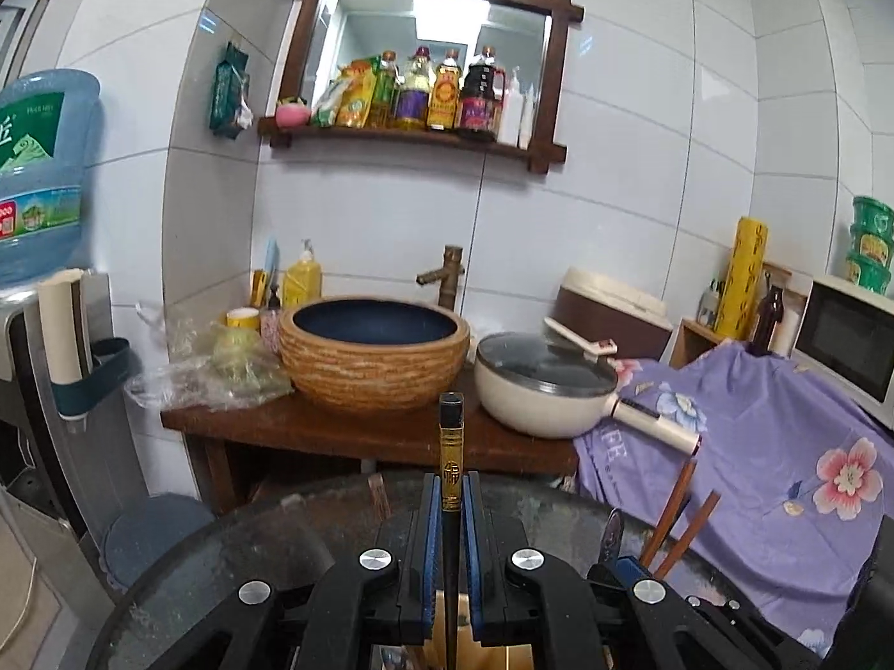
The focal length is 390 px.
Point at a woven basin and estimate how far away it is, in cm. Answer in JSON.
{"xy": [367, 354], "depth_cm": 60.8}
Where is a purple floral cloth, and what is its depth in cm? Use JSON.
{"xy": [779, 427], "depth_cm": 63.4}
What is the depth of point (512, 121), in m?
0.759
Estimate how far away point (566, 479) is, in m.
0.684
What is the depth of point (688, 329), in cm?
105.4
